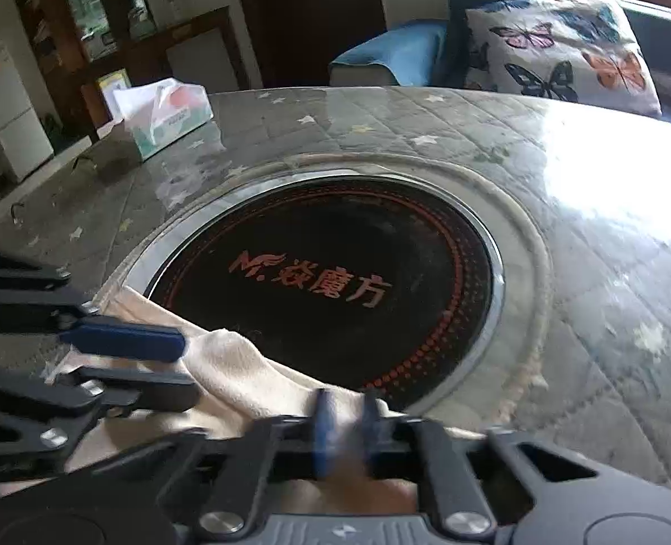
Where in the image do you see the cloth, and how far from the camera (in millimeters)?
(232, 371), 192 millimeters

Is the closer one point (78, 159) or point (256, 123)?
point (256, 123)

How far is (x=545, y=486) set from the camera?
2.25 inches

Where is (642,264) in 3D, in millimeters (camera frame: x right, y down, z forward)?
(187, -8, 205)

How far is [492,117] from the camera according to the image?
1.258 feet

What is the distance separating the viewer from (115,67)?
1993 mm

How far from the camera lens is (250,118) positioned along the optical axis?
50.5 cm

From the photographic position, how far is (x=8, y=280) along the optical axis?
0.147m

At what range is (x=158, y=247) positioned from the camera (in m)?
0.324

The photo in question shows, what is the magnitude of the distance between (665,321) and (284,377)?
204mm

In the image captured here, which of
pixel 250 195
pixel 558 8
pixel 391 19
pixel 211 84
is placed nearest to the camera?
pixel 250 195

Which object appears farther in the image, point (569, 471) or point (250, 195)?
point (250, 195)

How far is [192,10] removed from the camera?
2.138 metres

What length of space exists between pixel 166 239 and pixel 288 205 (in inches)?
4.22

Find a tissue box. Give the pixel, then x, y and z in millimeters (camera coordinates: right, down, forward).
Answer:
(164, 112), at (-218, -207, 476)

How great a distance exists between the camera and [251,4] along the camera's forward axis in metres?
2.052

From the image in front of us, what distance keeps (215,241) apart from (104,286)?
98 millimetres

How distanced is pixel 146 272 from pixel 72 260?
0.112 m

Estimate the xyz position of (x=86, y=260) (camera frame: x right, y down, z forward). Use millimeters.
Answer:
(-226, -14, 332)
